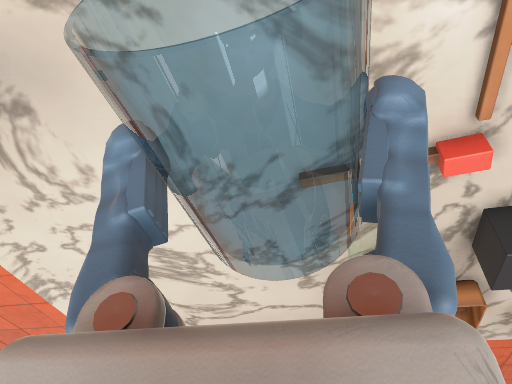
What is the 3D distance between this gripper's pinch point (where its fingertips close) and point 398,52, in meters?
0.252

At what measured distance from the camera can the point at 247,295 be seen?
644 mm

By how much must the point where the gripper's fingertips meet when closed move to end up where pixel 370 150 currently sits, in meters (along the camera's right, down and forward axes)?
(0.027, 0.011, -0.031)

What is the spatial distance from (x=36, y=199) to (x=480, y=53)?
526 mm

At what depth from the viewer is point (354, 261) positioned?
2.74 inches

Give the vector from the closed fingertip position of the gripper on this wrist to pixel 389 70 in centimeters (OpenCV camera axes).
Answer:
(11.9, -8.8, 20.9)

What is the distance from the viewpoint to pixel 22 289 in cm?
248.1

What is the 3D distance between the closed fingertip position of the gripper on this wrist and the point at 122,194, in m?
0.048

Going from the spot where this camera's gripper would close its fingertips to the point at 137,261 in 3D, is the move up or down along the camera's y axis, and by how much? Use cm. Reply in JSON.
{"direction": "down", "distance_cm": 3.8}

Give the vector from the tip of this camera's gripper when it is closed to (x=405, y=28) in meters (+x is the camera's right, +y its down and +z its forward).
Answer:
(0.122, -0.114, 0.182)

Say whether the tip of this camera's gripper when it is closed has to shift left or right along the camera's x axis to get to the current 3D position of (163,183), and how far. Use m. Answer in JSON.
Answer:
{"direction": "left", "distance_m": 0.031}

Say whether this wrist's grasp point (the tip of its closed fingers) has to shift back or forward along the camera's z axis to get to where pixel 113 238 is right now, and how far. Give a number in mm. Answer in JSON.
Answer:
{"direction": "back", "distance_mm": 30}

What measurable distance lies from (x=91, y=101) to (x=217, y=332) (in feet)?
1.223

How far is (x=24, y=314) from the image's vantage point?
9.086 ft

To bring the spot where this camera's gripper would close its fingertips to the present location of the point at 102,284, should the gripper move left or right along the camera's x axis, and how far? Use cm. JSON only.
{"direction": "left", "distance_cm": 3.5}

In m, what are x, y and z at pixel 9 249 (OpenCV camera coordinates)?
(-0.385, 0.090, 0.573)

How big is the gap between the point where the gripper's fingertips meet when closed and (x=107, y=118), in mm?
310

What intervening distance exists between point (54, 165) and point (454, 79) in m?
0.438

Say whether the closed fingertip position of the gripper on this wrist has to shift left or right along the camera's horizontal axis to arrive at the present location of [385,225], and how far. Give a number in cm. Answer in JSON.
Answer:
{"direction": "right", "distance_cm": 2.6}

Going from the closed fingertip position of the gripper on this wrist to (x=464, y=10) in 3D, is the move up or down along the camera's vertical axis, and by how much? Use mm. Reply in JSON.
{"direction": "up", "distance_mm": 123}
